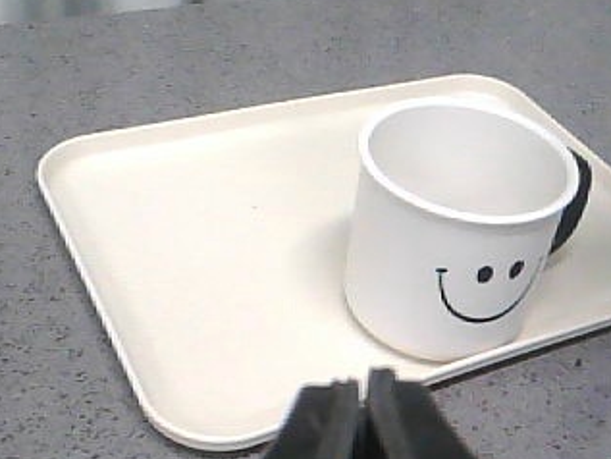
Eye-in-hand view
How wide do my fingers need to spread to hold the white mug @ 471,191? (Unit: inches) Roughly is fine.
~3 in

